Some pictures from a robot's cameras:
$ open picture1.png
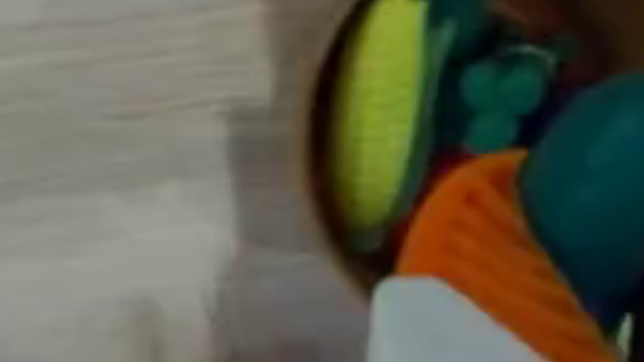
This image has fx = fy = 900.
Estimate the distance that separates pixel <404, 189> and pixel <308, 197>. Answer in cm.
3.1 cm.
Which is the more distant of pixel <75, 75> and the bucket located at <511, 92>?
Pixel <75, 75>.
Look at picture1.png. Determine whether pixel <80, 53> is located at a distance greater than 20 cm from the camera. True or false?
True.
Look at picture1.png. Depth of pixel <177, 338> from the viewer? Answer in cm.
37.1 cm.
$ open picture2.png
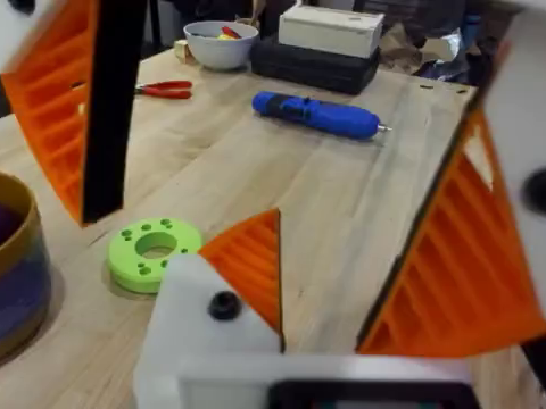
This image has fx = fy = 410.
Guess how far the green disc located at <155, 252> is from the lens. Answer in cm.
40.4 cm.
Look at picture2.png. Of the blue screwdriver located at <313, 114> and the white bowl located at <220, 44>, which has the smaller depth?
The blue screwdriver.
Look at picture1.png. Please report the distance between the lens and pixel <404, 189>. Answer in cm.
29.1 cm.
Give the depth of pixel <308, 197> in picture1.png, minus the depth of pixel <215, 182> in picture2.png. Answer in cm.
-22.4 cm.
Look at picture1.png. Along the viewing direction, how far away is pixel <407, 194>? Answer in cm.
29.3 cm.
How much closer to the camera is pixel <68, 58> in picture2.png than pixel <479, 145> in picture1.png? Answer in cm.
14.8 cm.
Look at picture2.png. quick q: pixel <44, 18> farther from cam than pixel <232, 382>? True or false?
True.
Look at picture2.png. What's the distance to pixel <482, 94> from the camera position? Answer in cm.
9.2 cm.
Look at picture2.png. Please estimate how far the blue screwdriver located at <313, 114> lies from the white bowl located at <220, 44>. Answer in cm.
29.1 cm.
